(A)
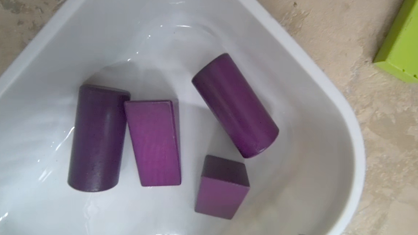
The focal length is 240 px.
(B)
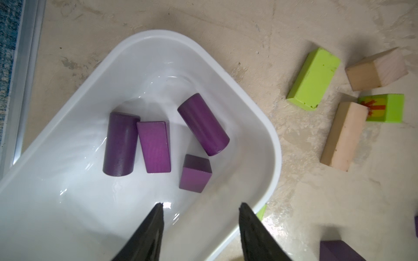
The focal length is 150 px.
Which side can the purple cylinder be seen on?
left

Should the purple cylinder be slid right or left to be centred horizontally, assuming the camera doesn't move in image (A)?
right

